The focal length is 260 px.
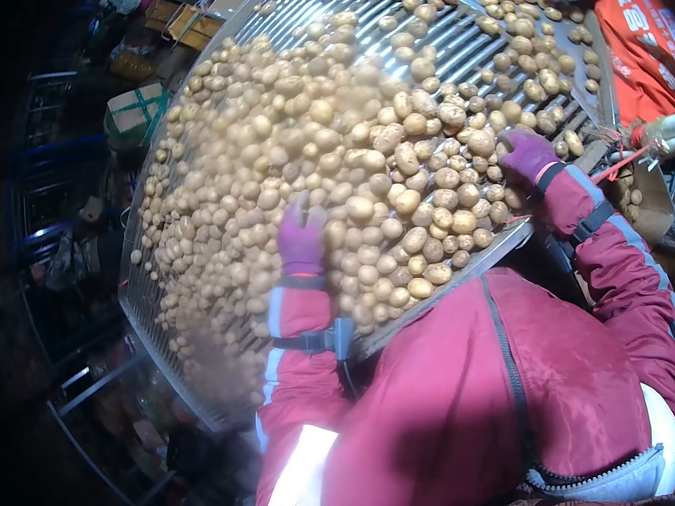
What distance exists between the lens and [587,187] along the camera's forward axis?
0.701ft

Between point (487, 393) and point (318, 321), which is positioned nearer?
point (487, 393)

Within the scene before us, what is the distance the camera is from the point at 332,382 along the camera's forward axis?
35.2 cm

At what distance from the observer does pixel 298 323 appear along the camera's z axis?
364 millimetres

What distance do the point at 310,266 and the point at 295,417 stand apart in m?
0.222

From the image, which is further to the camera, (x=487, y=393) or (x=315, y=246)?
(x=315, y=246)

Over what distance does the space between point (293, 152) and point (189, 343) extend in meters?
0.864

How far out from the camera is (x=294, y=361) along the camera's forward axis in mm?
355

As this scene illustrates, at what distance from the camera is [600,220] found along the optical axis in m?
0.201

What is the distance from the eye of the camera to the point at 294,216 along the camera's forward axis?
0.414 meters

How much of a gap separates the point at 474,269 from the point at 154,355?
1538 mm

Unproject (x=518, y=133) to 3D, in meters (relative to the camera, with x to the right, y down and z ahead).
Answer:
(0.303, -0.209, 0.327)

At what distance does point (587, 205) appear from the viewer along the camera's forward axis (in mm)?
211

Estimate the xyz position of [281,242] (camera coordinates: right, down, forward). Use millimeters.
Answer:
(-89, -16, 411)

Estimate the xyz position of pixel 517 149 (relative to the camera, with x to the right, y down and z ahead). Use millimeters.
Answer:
(288, -172, 322)

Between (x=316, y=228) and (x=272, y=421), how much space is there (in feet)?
0.966

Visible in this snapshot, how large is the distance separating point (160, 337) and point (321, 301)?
116.4 cm

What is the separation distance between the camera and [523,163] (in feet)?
1.015

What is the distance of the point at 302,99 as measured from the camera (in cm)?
46.0

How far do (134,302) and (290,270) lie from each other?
129.2 cm
